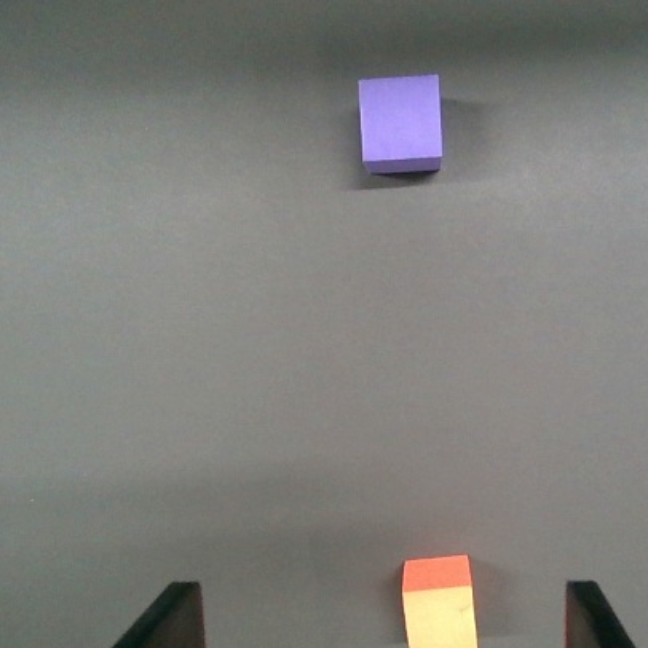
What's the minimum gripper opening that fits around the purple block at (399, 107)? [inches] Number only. 2.4
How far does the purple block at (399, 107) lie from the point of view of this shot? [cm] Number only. 46.8
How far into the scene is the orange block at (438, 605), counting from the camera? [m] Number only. 0.532
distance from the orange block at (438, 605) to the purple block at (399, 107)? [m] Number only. 0.408
